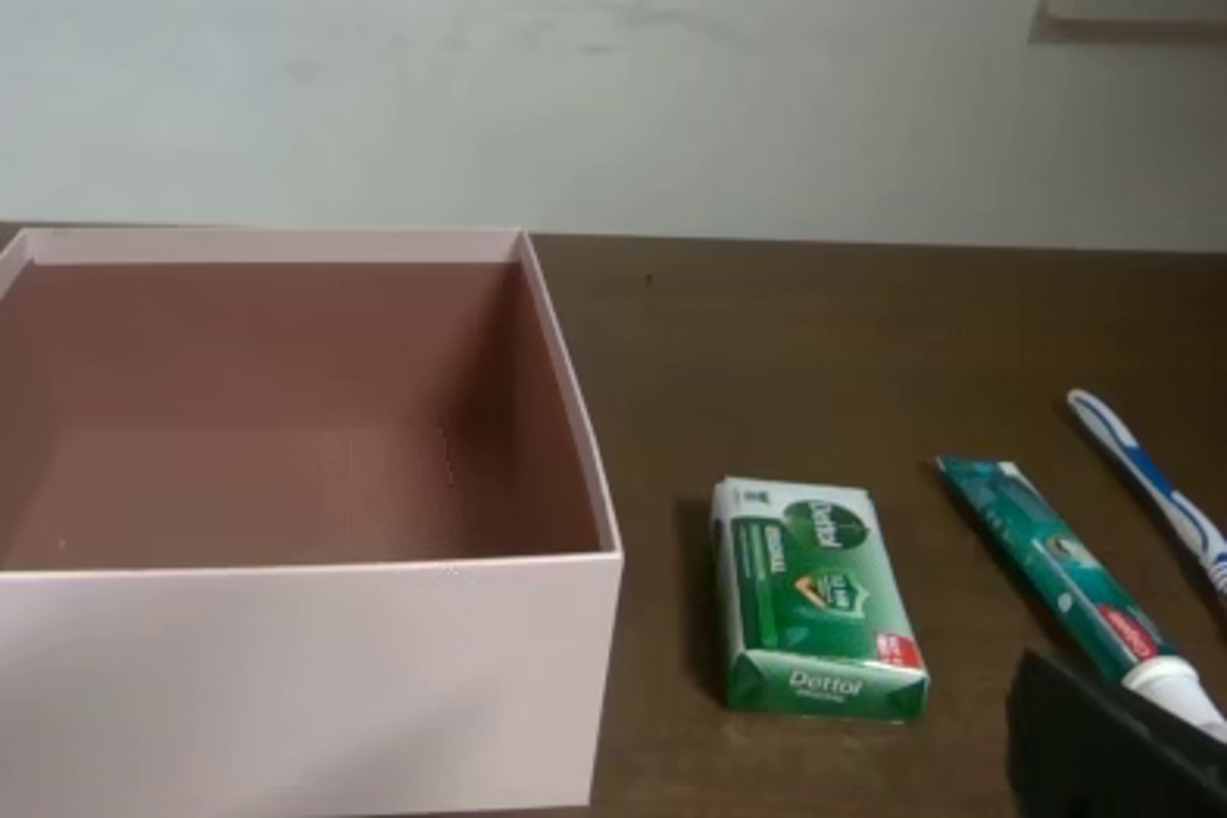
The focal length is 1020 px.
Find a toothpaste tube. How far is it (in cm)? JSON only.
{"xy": [1106, 619], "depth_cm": 32.0}
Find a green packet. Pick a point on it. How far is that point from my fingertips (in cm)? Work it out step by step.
Where the fingertips would meet: pixel (466, 718), depth ≈ 9.5 cm
Green packet: pixel (813, 619), depth ≈ 30.8 cm
Ahead = object depth - fingertip depth = 30.8 - 9.5 = 21.3 cm
Right of the fingertips ≈ 10.5 cm
Down from the fingertips ≈ 4.8 cm
Total distance = √(ahead² + right² + down²) = √(21.3² + 10.5² + 4.8²) = 24.2 cm
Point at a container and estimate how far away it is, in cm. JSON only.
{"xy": [210, 501], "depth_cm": 39.2}
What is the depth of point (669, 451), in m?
0.432
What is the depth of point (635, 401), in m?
0.464
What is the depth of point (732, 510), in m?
0.352
